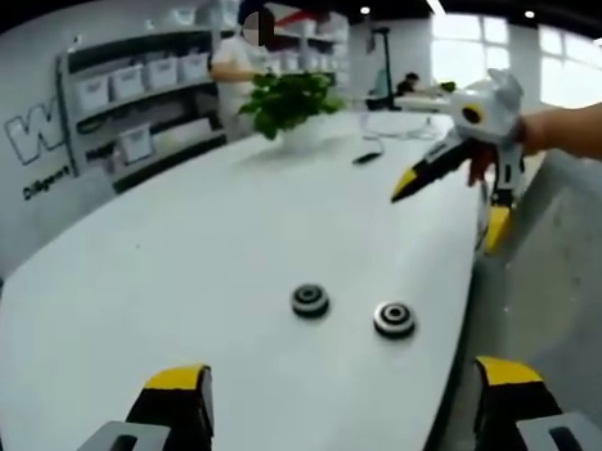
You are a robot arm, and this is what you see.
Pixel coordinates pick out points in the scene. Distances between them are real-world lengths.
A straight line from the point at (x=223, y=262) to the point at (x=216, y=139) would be 2636 mm long.
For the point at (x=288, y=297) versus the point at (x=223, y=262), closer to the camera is the point at (x=288, y=297).
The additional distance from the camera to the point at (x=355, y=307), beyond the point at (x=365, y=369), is 72 mm.
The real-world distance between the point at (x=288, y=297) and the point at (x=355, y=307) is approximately 84 mm.
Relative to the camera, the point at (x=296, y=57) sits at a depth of 3080 mm.
